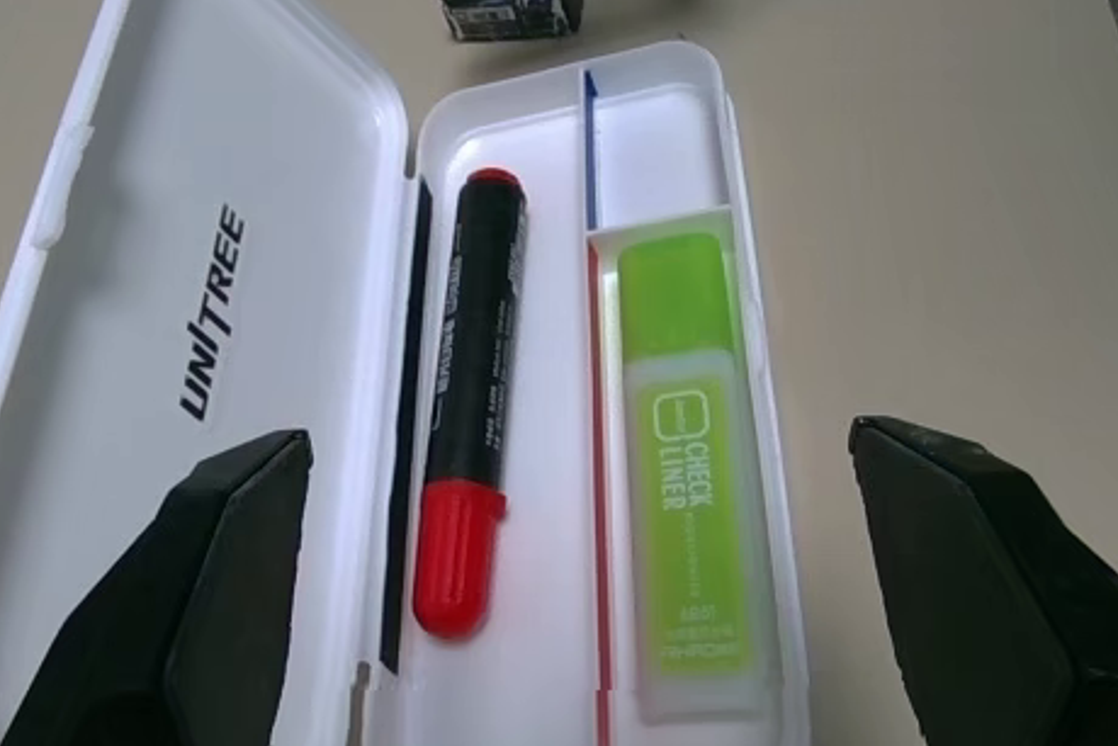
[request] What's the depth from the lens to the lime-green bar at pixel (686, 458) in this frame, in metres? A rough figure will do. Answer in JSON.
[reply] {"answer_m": 0.20}
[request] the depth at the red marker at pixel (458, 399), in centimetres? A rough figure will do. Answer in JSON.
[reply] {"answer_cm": 22}
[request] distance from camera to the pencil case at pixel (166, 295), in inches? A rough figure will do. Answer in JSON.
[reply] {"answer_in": 8}
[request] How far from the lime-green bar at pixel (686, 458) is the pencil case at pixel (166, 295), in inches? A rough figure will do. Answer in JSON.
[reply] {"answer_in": 4}
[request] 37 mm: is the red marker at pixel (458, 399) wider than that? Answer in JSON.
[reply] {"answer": false}
